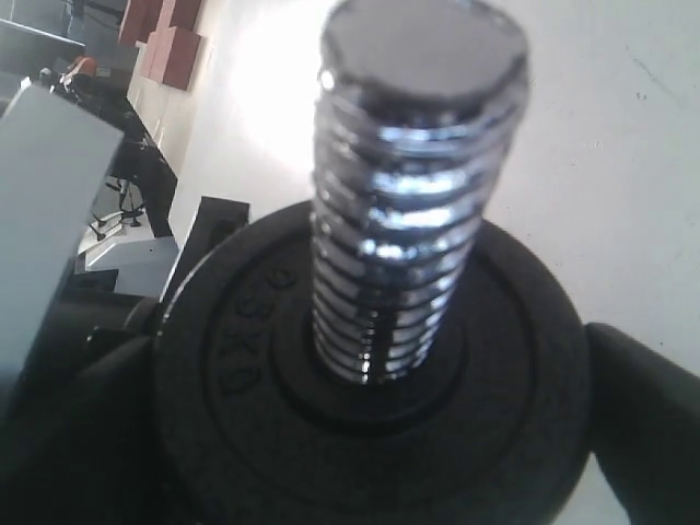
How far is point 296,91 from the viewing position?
55.2cm

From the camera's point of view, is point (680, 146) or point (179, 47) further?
point (179, 47)

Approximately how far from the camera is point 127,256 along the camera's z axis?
1634mm

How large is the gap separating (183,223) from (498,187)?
72.3 cm

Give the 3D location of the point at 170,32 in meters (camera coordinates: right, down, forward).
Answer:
(-0.386, -0.452, 1.176)

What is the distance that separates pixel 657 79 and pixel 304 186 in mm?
320

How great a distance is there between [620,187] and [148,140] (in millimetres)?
1419

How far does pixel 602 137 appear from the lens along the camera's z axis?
23.7cm

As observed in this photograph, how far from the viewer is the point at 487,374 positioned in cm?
8.9

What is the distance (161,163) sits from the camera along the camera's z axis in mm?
1348

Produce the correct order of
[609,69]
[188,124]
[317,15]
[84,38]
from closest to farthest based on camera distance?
[609,69] → [317,15] → [188,124] → [84,38]

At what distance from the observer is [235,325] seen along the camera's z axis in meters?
0.097

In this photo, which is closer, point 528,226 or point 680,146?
point 680,146

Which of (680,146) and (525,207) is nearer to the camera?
(680,146)

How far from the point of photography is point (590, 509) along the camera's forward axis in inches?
8.30

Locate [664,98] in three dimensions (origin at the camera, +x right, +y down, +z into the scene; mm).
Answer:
(125, -56, 216)

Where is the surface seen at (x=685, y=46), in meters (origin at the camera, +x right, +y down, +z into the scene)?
(0.131, -0.076, 0.212)

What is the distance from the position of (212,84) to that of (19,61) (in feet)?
12.096

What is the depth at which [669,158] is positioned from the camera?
0.210m

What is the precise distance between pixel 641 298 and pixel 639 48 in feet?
0.344

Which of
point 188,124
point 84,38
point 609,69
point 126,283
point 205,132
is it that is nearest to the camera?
point 609,69

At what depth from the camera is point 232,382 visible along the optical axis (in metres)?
0.090

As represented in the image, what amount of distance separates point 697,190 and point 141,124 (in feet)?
5.880
